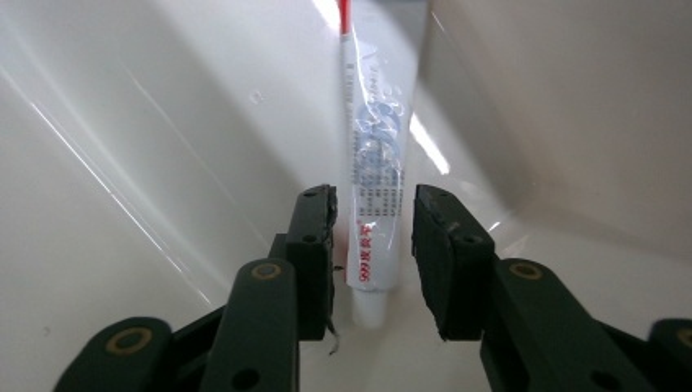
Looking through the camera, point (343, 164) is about 15 cm away.
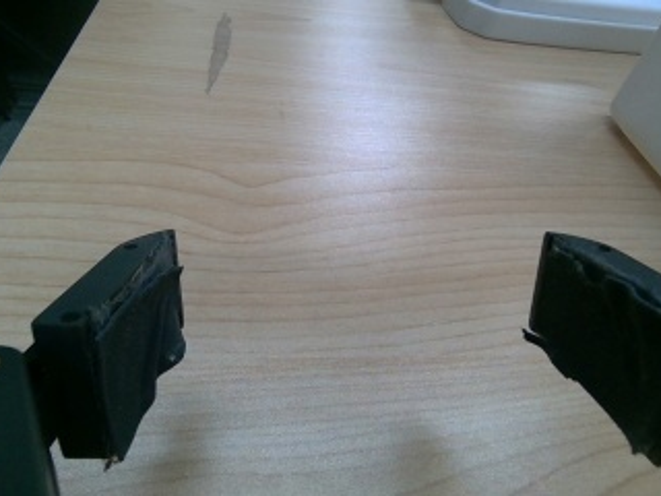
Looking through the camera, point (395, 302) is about 15 cm away.
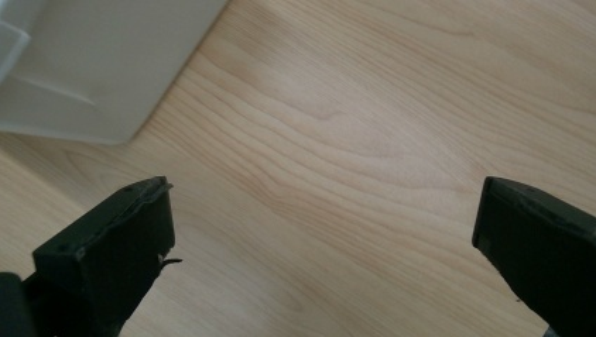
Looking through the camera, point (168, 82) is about 21 cm away.
